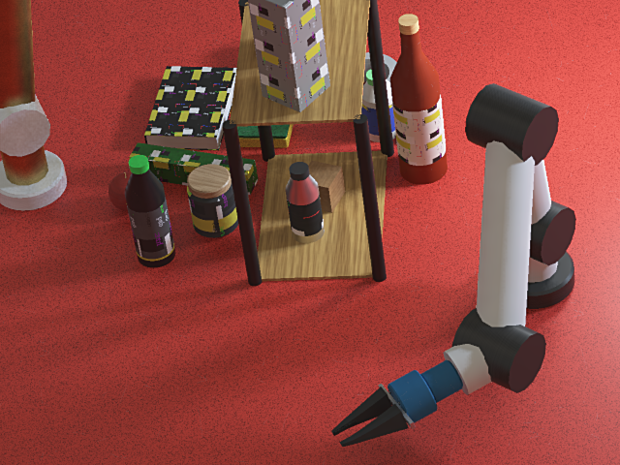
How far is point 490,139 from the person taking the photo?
12.929 feet

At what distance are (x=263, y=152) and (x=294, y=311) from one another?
358mm

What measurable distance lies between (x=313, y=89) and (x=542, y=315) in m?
0.485

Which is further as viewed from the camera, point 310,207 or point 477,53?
point 477,53

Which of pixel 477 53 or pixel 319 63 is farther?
pixel 477 53

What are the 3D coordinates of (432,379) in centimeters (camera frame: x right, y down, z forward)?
(17.1, 20.5, 389.0)

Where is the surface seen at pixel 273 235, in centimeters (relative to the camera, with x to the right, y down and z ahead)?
(-5.7, 0.5, 433.8)

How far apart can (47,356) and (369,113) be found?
669mm

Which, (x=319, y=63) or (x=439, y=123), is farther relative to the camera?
(x=439, y=123)

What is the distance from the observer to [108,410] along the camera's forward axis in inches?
161.44

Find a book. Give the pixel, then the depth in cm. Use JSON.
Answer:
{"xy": [191, 108], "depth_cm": 455.5}

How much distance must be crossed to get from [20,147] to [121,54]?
41.4 cm

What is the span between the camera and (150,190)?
166.41 inches

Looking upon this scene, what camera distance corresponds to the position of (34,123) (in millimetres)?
4353

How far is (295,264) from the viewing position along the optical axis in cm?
428.3

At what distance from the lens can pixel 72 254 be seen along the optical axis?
4364 mm

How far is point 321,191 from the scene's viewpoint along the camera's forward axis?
170.88 inches

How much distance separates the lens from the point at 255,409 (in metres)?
4.070
